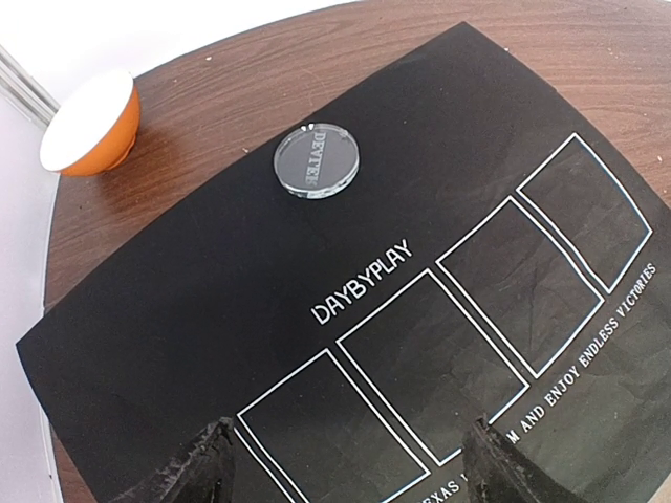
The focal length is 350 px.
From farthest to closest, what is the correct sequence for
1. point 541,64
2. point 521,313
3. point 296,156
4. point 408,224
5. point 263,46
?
1. point 263,46
2. point 541,64
3. point 296,156
4. point 408,224
5. point 521,313

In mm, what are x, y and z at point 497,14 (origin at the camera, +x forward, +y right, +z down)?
(297, 167, -272)

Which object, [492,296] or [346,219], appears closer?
[492,296]

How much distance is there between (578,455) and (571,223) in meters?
0.15

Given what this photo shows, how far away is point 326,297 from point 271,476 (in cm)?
11.6

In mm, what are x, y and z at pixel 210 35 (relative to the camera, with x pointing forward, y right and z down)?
(330, -157, -263)

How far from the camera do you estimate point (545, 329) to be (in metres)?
0.19

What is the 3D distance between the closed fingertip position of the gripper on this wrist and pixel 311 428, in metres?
0.10

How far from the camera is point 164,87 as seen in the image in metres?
0.32

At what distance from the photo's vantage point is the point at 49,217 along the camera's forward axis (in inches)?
11.05

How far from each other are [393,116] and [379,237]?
9.8cm

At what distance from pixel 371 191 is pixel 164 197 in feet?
0.56

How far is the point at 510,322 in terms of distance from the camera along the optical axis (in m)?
0.19

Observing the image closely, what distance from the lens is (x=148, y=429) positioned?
0.19 meters

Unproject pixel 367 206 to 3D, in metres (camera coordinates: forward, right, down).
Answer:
(0.227, 0.014, -0.036)

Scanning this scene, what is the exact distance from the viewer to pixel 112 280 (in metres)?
0.23

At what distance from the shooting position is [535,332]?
18.8 cm

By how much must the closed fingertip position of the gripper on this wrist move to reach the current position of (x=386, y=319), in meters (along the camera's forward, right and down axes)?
(0.109, 0.023, -0.019)

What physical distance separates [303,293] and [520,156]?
0.581 ft

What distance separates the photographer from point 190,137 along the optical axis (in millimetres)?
280

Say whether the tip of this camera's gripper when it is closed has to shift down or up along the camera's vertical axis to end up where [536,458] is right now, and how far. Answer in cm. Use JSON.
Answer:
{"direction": "down", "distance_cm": 6.2}

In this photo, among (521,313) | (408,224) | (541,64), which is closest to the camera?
(521,313)

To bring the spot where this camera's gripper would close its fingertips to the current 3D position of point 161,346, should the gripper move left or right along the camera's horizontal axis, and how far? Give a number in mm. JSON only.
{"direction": "left", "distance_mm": 125}

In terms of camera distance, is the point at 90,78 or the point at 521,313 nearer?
the point at 521,313

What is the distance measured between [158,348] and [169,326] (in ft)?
0.06

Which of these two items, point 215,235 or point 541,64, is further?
point 541,64

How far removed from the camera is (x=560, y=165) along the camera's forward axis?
0.706ft
